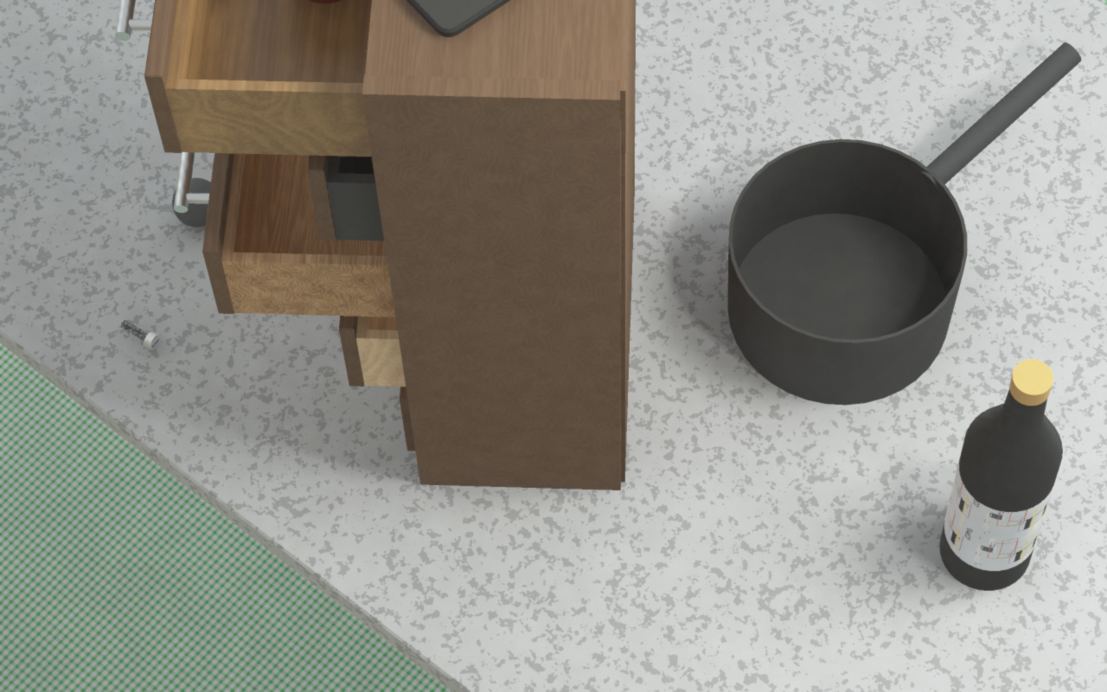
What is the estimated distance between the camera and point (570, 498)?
90.03 inches

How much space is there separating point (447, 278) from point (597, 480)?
0.345 metres

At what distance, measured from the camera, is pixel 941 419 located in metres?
2.315

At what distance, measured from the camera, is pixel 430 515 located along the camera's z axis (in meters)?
2.282

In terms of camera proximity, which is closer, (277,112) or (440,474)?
(277,112)

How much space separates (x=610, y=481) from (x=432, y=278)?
35.3 cm

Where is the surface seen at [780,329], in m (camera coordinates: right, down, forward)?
(0.188, -0.014, 2.243)

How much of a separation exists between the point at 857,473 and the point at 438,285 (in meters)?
0.474

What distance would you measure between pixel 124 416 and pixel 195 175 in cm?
25.0

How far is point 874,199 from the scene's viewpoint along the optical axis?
2382 mm

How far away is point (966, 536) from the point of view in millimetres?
2171

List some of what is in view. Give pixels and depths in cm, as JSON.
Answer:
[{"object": "pot", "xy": [857, 257], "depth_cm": 239.1}]

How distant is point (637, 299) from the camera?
2.379m

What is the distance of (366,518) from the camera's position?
2.282m

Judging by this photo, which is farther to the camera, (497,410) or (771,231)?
(771,231)

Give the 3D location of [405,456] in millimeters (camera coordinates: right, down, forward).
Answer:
(-126, 94, 2310)

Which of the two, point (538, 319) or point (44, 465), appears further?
point (44, 465)

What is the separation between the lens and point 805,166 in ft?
7.681
